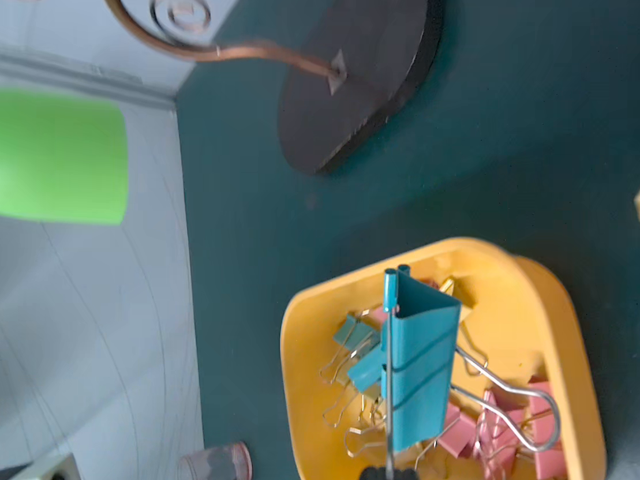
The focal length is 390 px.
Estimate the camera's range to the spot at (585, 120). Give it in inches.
Approximately 8.1 inches.
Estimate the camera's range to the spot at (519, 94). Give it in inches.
Approximately 9.5 inches.
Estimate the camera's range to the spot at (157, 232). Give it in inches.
Approximately 30.2 inches.
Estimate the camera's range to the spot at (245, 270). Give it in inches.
Approximately 21.8 inches.
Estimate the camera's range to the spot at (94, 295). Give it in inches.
Approximately 27.6 inches.
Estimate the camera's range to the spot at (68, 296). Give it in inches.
Approximately 26.8 inches.
